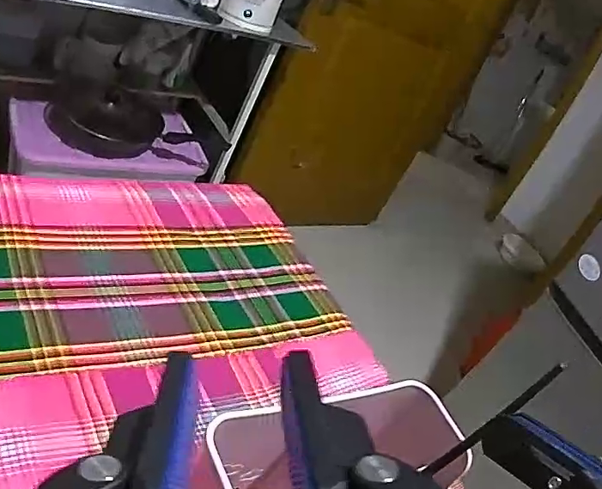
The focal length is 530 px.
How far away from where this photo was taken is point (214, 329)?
456 mm

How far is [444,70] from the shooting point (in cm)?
186.8

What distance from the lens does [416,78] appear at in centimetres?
181.2

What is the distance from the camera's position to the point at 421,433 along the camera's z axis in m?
0.303

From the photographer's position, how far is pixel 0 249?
1.335ft

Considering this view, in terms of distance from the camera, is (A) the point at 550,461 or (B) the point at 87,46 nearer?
(A) the point at 550,461

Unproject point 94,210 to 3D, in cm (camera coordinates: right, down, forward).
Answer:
(-20.9, -3.4, 50.7)

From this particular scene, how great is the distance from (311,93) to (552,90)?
293.4 cm

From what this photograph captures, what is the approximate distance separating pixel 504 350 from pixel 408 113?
103.8 cm

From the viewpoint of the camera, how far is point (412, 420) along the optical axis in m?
0.307

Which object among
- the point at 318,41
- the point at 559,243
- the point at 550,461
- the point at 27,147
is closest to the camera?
the point at 550,461

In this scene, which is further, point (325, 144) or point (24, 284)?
point (325, 144)

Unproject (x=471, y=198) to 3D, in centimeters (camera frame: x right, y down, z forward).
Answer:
(108.9, -28.8, 324.2)

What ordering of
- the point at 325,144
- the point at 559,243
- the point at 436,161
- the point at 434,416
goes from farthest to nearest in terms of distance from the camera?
the point at 436,161 → the point at 559,243 → the point at 325,144 → the point at 434,416

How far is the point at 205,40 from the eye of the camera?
64.51 inches

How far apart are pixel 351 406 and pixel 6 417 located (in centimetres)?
22.5

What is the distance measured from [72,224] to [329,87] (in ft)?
4.143

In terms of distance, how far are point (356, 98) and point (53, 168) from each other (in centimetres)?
100.2

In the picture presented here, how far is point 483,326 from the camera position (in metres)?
2.112

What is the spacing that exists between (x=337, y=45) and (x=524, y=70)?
2784 millimetres

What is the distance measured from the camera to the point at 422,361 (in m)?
1.766

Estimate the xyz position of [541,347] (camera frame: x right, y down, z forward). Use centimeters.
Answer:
(56.4, 23.9, 112.5)

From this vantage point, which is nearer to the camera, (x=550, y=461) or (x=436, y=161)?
(x=550, y=461)
